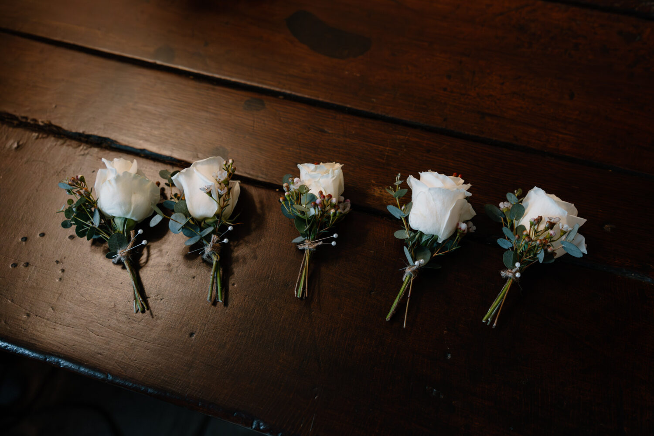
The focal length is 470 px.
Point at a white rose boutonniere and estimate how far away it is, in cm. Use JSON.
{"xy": [429, 222], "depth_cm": 35.2}
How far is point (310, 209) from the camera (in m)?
0.369
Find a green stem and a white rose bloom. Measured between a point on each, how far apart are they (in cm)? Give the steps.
Green stem: pixel (136, 287), depth ≈ 37.4 cm
White rose bloom: pixel (439, 204), depth ≈ 34.5 cm
Difference in the image plane ≈ 24.4 cm
Depth difference = 37.4 − 34.5 = 2.9 cm
Distance = √(difference in the image plane² + depth difference²) = √(24.4² + 2.9²) = 24.6 cm
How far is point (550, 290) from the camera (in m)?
0.374
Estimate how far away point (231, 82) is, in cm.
46.6
